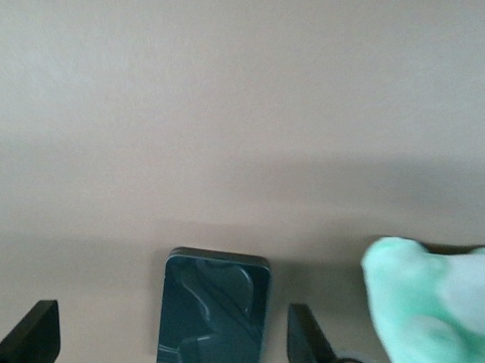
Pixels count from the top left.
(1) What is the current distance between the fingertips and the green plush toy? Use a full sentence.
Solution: The distance separating the green plush toy from the fingertips is 15.4 centimetres.
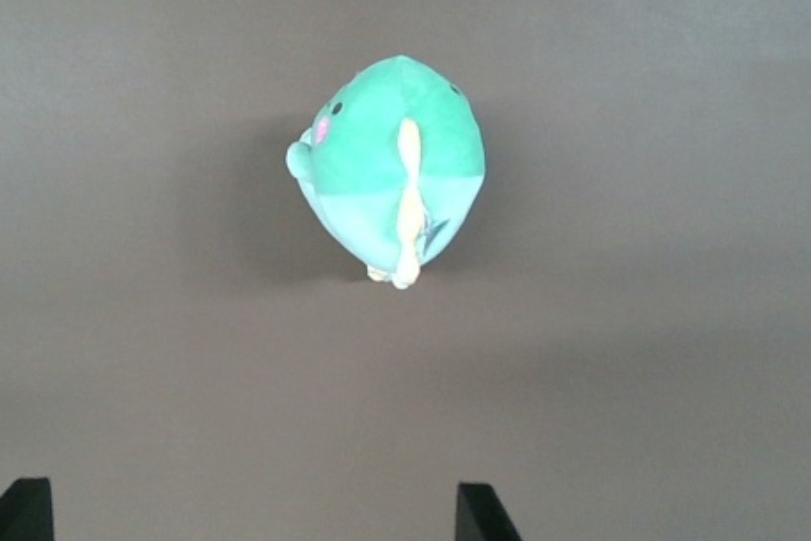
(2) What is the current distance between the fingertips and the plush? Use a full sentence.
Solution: The distance separating the plush from the fingertips is 24.4 centimetres.
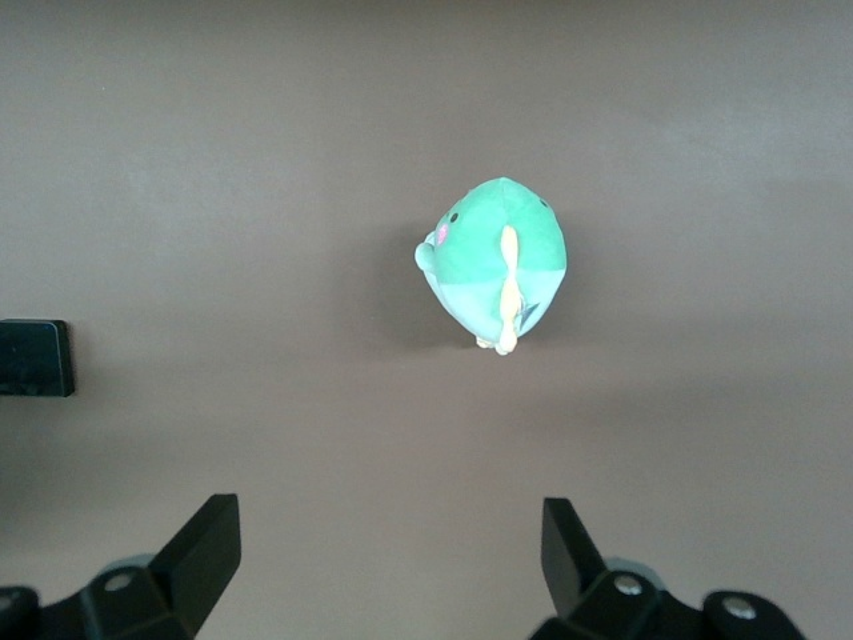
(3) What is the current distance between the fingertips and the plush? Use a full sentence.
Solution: The distance separating the plush from the fingertips is 23.7 centimetres.
